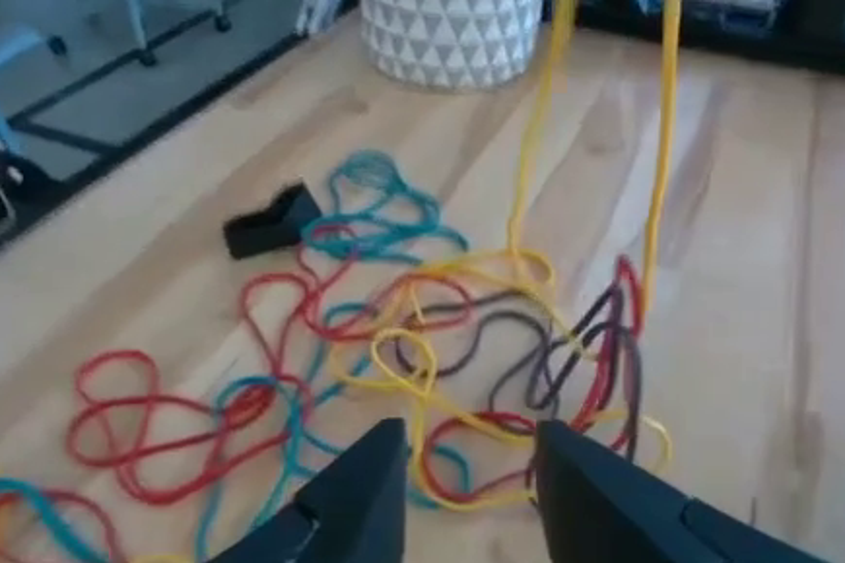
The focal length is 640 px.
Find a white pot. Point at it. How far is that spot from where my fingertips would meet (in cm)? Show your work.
Where the fingertips would meet: pixel (485, 453), depth ≈ 10.9 cm
White pot: pixel (455, 45), depth ≈ 41.6 cm
Ahead = object depth − fingertip depth = 41.6 − 10.9 = 30.7 cm
Right of the fingertips ≈ 1.0 cm
Down from the fingertips ≈ -21.6 cm
Total distance = √(ahead² + right² + down²) = √(30.7² + 1.0² + (-21.6)²) = 37.6 cm
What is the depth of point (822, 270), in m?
0.316
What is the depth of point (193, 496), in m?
0.224
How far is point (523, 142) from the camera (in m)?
0.393
